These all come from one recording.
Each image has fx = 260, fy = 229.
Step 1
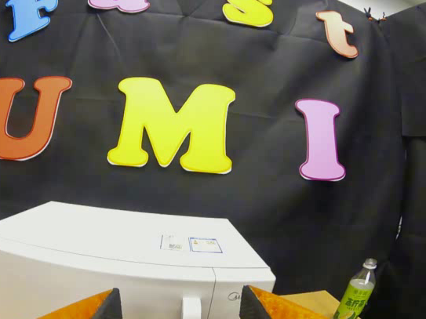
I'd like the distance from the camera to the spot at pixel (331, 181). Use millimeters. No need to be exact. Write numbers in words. seven hundred sixty-two millimetres
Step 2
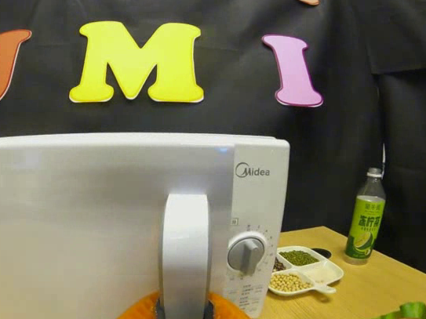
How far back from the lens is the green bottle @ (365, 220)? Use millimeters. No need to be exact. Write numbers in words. four hundred nine millimetres
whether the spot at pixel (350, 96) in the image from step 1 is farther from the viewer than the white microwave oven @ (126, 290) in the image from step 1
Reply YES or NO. YES
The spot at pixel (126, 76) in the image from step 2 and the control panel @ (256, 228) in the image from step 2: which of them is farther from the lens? the spot at pixel (126, 76) in the image from step 2
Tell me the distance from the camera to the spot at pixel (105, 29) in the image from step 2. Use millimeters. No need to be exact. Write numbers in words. five hundred eighty-three millimetres
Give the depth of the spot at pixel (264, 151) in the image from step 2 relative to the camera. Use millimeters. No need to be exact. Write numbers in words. two hundred twenty millimetres
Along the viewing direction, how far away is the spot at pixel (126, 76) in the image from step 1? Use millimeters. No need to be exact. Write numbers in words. six hundred ninety-three millimetres
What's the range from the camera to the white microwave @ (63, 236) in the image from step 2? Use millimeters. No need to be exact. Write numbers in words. one hundred eighteen millimetres
